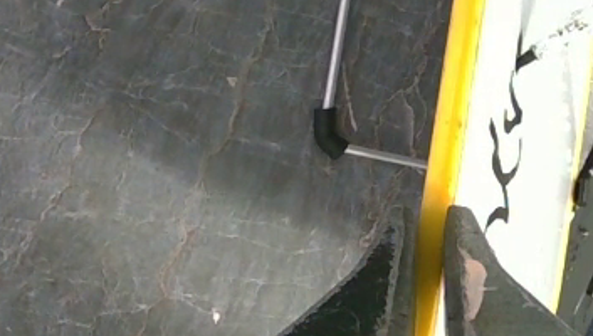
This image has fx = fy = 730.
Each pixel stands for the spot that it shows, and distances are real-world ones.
point-to-point distance the spot at x=4, y=202–the spot at x=551, y=47: 21.8 cm
depth of the spot at x=76, y=298: 31.9 cm
the spot at x=230, y=311 distance from viewpoint: 34.6 cm
the spot at x=246, y=214 depth: 34.4 cm
the spot at x=551, y=47 depth from viewpoint: 19.3 cm
the spot at x=81, y=281 observed depth: 31.9 cm
